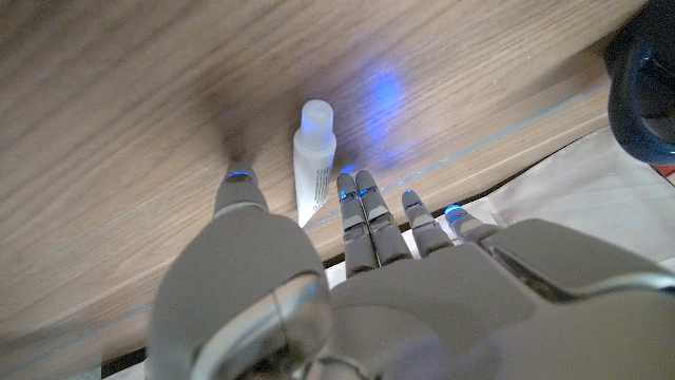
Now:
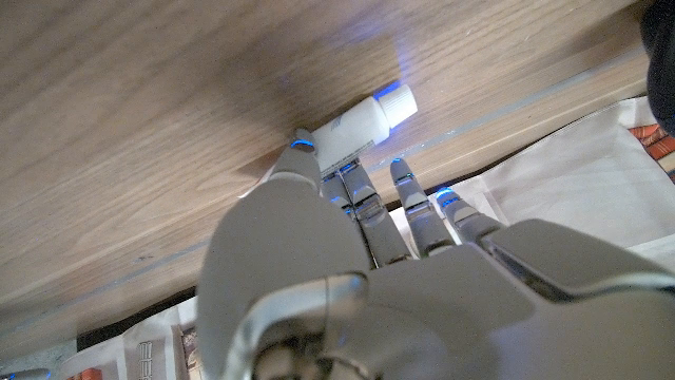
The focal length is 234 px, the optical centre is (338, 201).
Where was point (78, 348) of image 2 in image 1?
[102, 376]
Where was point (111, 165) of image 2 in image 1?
[153, 202]
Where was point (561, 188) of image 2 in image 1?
[569, 207]
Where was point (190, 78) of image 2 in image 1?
[217, 135]
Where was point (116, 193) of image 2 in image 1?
[154, 224]
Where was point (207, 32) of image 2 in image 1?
[230, 104]
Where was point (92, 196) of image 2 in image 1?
[136, 228]
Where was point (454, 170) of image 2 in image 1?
[458, 193]
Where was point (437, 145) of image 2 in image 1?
[433, 171]
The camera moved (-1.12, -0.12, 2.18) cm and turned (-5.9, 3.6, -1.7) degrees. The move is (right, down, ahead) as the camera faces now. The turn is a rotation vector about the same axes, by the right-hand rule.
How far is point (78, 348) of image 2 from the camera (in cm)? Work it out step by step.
Match in image 1: (102, 376)
Lens distortion: small, but non-square pixels can throw off triangulation
Depth ≈ 58.2 cm
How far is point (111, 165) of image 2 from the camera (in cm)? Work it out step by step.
Match in image 1: (153, 202)
Lens distortion: small
Without the rotation = (153, 202) rotated by (5.9, -3.6, 1.7) degrees = (127, 171)
Shift in x = 127 - 111 = 16 px
Pixels from centre = 127 - 338 = -211 px
Depth = (focal length × move right - pixels from centre × move ahead) / shift = (234 × (-1.12) - (-211) × 2.18) / 16 = (-262.08 - (-459.98)) / 16 = 197.9 / 16 = 12.4 cm
